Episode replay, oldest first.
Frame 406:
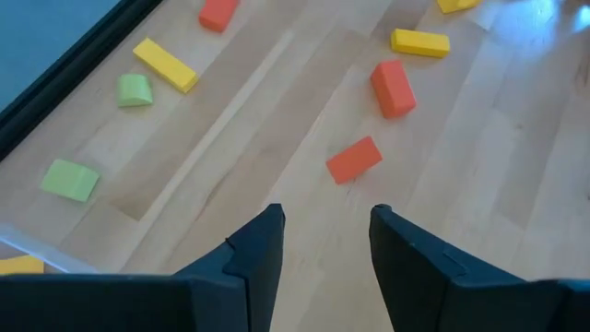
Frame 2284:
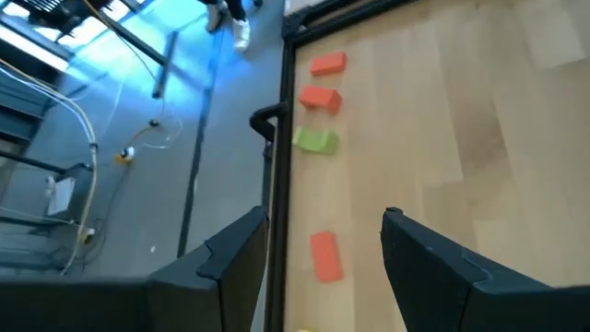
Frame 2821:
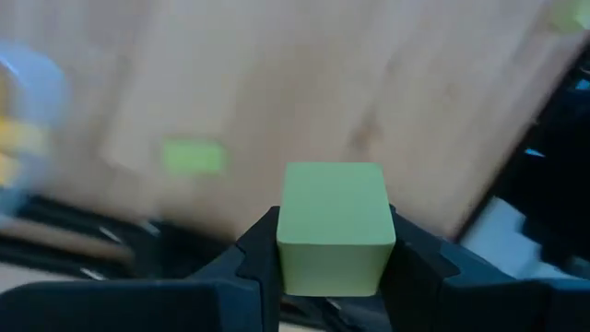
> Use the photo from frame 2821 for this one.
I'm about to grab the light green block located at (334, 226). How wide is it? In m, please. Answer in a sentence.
Side to side, the width of the light green block located at (334, 226) is about 0.032 metres.
